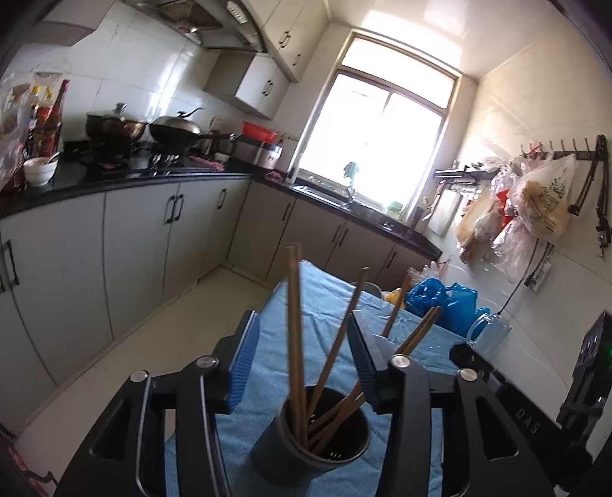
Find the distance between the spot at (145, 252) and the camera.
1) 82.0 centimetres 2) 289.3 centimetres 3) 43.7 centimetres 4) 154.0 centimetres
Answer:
1
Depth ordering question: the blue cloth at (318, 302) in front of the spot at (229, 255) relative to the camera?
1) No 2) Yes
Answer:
2
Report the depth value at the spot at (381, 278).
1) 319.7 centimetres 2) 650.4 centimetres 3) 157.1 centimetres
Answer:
3
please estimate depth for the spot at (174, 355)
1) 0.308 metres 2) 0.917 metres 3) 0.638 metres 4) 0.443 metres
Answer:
2
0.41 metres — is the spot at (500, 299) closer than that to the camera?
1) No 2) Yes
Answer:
1
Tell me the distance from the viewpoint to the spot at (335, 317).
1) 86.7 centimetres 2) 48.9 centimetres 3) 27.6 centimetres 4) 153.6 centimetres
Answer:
2
